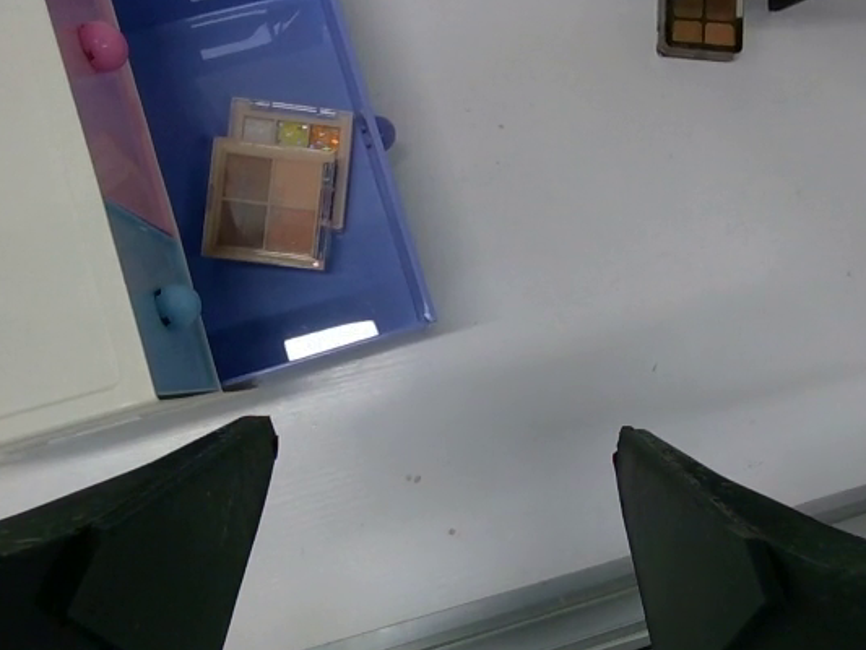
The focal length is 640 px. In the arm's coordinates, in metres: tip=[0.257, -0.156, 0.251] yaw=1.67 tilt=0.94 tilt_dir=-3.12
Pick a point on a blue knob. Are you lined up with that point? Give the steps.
Blue knob: pixel (177, 306)
Spot straight below the gripper: (415, 413)
Error right in the image ≈ -0.099 m
Error up in the image ≈ 0.045 m
Image right, in the arm's axes = (cos(yaw), sin(yaw)) = (cos(1.67), sin(1.67)) = (-0.099, 0.995)
Image up, in the arm's axes = (-sin(yaw), cos(yaw)) = (-0.995, -0.099)
Move = error right × image right + error up × image up = -0.099 × (-0.099, 0.995) + 0.045 × (-0.995, -0.099) = (-0.035, -0.103) m
New position = tip + move = (0.257, -0.156) + (-0.035, -0.103) = (0.222, -0.259) m
Distance to move = √((-0.035)² + (-0.103)²) = 0.109 m
Lined up (within 0.02 m)? 0.109 ≥ 0.02, so no
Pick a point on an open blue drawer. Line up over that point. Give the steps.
Open blue drawer: pixel (296, 34)
Spot straight below the gripper: (415, 413)
Error right in the image ≈ -0.076 m
Error up in the image ≈ 0.229 m
Image right, in the arm's axes = (cos(yaw), sin(yaw)) = (cos(1.67), sin(1.67)) = (-0.099, 0.995)
Image up, in the arm's axes = (-sin(yaw), cos(yaw)) = (-0.995, -0.099)
Move = error right × image right + error up × image up = -0.076 × (-0.099, 0.995) + 0.229 × (-0.995, -0.099) = (-0.220, -0.098) m
New position = tip + move = (0.257, -0.156) + (-0.220, -0.098) = (0.037, -0.254) m
Distance to move = √((-0.220)² + (-0.098)²) = 0.241 m
Lined up to begin with (within 0.02 m)? 0.241 ≥ 0.02, so no
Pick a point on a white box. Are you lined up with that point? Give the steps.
White box: pixel (12, 213)
Spot straight below the gripper: (415, 413)
Error right in the image ≈ -0.145 m
Error up in the image ≈ 0.072 m
Image right, in the arm's axes = (cos(yaw), sin(yaw)) = (cos(1.67), sin(1.67)) = (-0.099, 0.995)
Image up, in the arm's axes = (-sin(yaw), cos(yaw)) = (-0.995, -0.099)
Move = error right × image right + error up × image up = -0.145 × (-0.099, 0.995) + 0.072 × (-0.995, -0.099) = (-0.057, -0.151) m
New position = tip + move = (0.257, -0.156) + (-0.057, -0.151) = (0.200, -0.307) m
Distance to move = √((-0.057)² + (-0.151)²) = 0.161 m
Lined up (within 0.02 m)? 0.161 ≥ 0.02, so no
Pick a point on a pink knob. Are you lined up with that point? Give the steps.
Pink knob: pixel (101, 43)
Spot straight below the gripper: (415, 413)
Error right in the image ≈ -0.132 m
Error up in the image ≈ 0.151 m
Image right, in the arm's axes = (cos(yaw), sin(yaw)) = (cos(1.67), sin(1.67)) = (-0.099, 0.995)
Image up, in the arm's axes = (-sin(yaw), cos(yaw)) = (-0.995, -0.099)
Move = error right × image right + error up × image up = -0.132 × (-0.099, 0.995) + 0.151 × (-0.995, -0.099) = (-0.137, -0.146) m
New position = tip + move = (0.257, -0.156) + (-0.137, -0.146) = (0.120, -0.302) m
Distance to move = √((-0.137)² + (-0.146)²) = 0.200 m
Lined up (within 0.02 m)? 0.200 ≥ 0.02, so no
